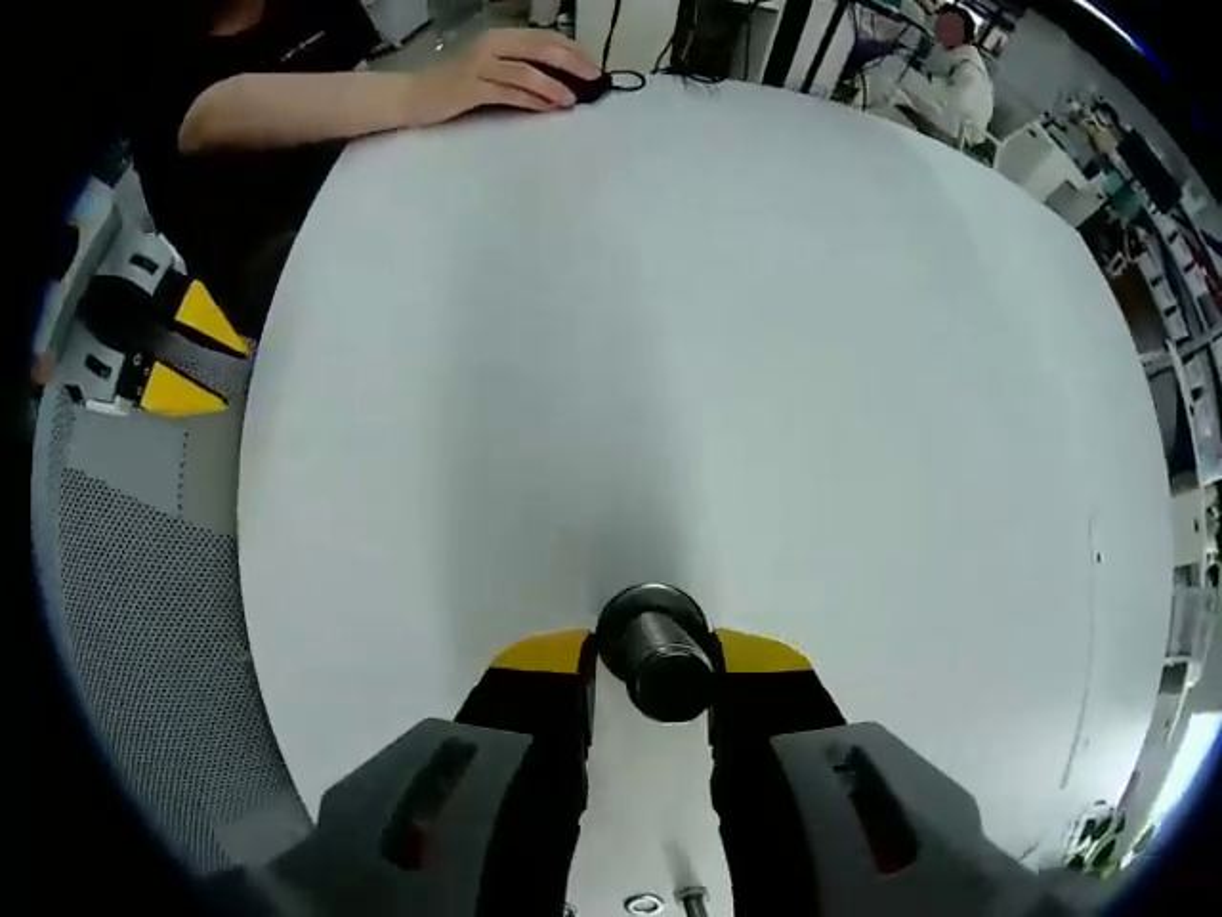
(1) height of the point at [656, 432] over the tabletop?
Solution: It's 0.0 centimeters up.
